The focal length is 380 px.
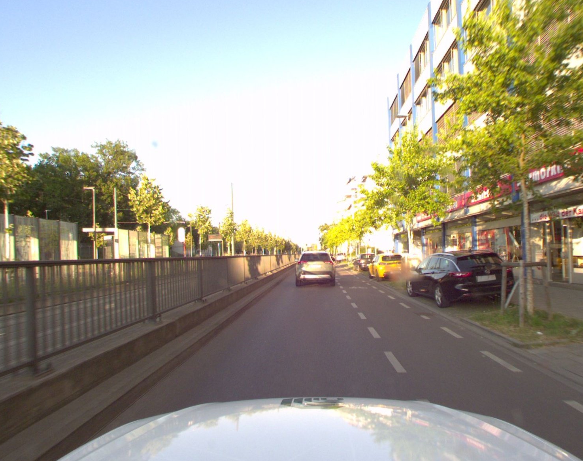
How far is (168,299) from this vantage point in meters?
6.64

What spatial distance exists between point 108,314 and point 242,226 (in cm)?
4706

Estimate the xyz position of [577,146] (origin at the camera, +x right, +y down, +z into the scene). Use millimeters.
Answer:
(4996, -1432, 6575)

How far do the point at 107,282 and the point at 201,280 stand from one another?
12.2 feet

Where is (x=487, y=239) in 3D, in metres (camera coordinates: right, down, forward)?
(9.89, 0.44, 18.91)

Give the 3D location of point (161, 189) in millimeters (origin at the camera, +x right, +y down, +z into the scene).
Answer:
(-7473, -2260, 22704)

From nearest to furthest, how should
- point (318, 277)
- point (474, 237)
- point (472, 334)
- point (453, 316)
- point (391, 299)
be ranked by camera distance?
point (472, 334) < point (453, 316) < point (391, 299) < point (318, 277) < point (474, 237)

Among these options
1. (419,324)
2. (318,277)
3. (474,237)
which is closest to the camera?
(419,324)

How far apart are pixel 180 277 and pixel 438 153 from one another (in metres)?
6.84

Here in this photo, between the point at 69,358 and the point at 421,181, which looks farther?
the point at 421,181

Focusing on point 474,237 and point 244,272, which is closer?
point 244,272

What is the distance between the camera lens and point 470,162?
25.4 feet

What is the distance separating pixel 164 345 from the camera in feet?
18.7

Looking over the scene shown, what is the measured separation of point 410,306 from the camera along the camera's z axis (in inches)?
427

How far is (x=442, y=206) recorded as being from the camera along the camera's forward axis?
15.3 m

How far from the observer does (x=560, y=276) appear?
15.0 m

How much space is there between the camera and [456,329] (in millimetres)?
7428

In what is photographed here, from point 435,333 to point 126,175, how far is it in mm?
69435

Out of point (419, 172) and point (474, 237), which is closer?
point (419, 172)

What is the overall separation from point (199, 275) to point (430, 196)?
10.8 metres

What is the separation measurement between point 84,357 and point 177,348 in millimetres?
1797

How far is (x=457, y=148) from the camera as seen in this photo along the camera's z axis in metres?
6.88

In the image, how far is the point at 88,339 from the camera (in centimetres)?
419
